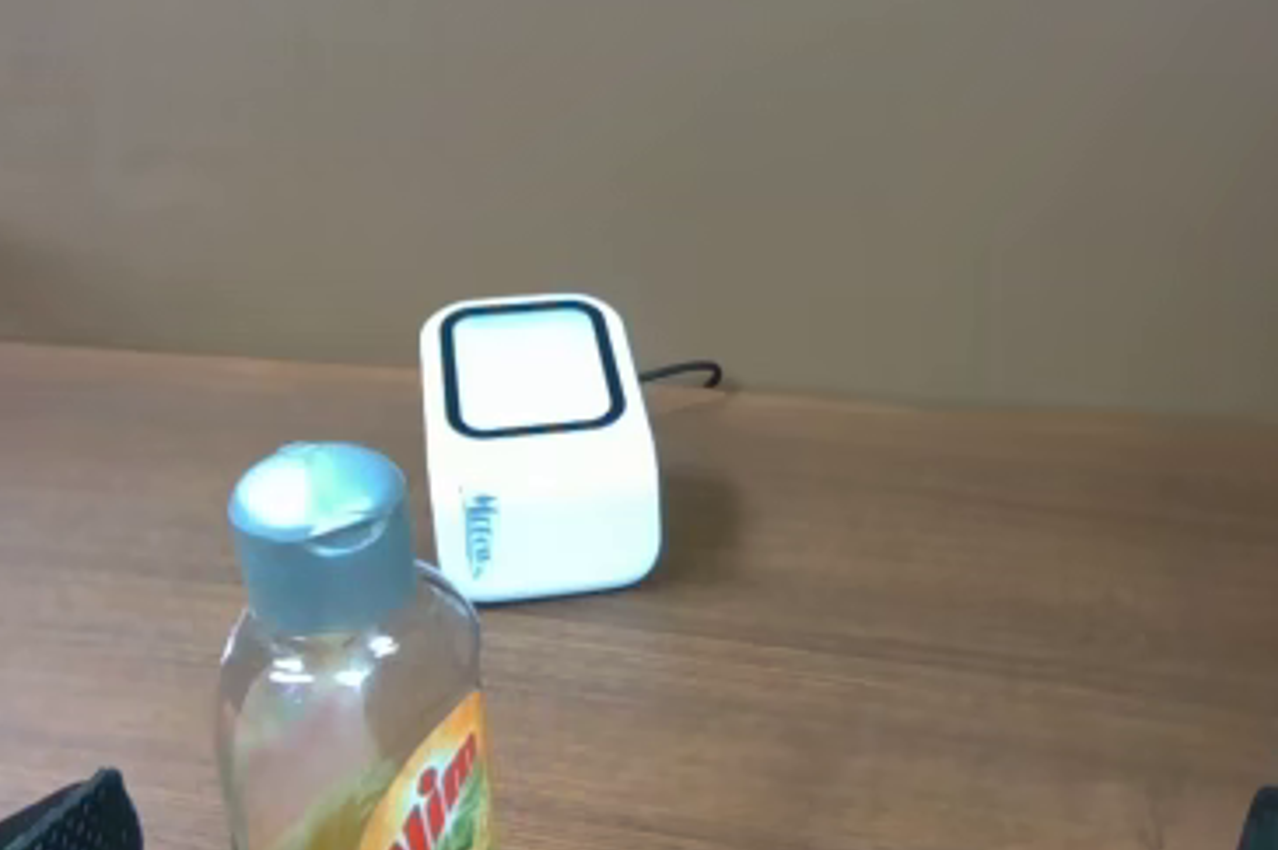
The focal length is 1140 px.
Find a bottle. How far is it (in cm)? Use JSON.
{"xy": [351, 725], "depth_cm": 20.7}
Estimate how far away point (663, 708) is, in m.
0.40
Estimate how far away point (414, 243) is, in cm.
64.5
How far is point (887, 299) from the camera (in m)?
0.61
